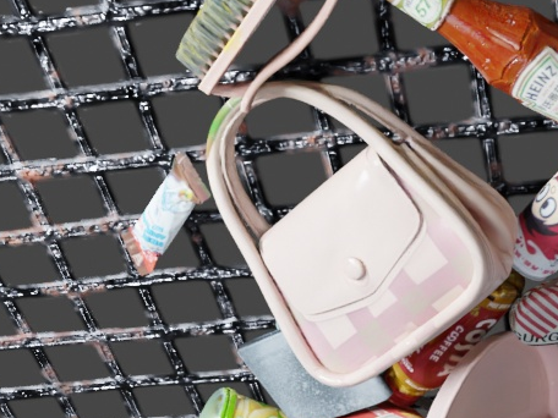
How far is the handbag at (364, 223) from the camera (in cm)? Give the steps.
Opposite edges: (264, 84), (430, 341)
Physical size parallel to the image plane ≈ 23.2 cm
Size in the image = √((430 - 264)² + (341 - 84)²) = 306 px
Focal length ≈ 1120 px
Depth = focal length · physical size / size in the image = 1120 · 23.2 / 306 = 84.9 cm
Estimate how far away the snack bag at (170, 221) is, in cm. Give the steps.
Opposite edges: (196, 169), (133, 263)
Physical size parallel to the image plane ≈ 9.0 cm
Size in the image = √((196 - 133)² + (263 - 169)²) = 113 px
Depth = focal length · physical size / size in the image = 1120 · 9.0 / 113 = 89.2 cm
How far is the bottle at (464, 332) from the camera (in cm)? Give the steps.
Opposite edges: (390, 396), (521, 295)
Physical size parallel to the image plane ≈ 14.2 cm
Size in the image = √((521 - 390)² + (396 - 295)²) = 165 px
Depth = focal length · physical size / size in the image = 1120 · 14.2 / 165 = 96.4 cm
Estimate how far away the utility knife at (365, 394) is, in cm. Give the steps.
Opposite edges: (281, 363), (452, 367)
Physical size parallel to the image plane ≈ 15.8 cm
Size in the image = √((452 - 281)² + (367 - 363)²) = 171 px
Depth = focal length · physical size / size in the image = 1120 · 15.8 / 171 = 103.5 cm
